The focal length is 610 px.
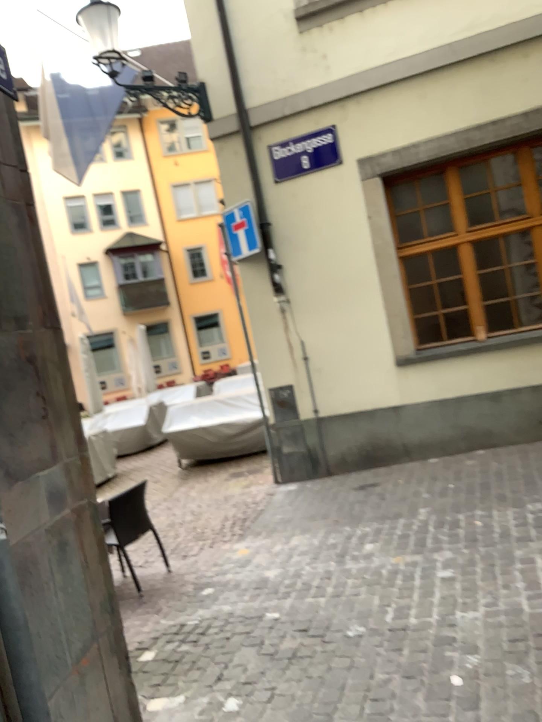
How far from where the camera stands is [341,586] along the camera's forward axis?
382 cm

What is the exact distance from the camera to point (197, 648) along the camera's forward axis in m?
3.45

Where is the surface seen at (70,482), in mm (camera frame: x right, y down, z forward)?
(-792, 486, 2395)

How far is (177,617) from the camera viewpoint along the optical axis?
3.99 metres

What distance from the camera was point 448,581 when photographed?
354cm

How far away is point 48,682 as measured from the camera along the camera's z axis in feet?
6.65

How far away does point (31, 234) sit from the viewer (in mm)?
2426

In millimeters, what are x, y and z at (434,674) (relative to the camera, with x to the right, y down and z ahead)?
(710, 1377, 2658)

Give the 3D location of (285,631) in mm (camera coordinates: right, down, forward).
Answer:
(73, 1517, 3383)

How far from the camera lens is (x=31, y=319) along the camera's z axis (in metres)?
2.35

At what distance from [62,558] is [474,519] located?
3165mm

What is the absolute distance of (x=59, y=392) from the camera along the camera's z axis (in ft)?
8.03

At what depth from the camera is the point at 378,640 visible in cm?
305

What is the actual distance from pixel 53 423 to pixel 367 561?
258 cm
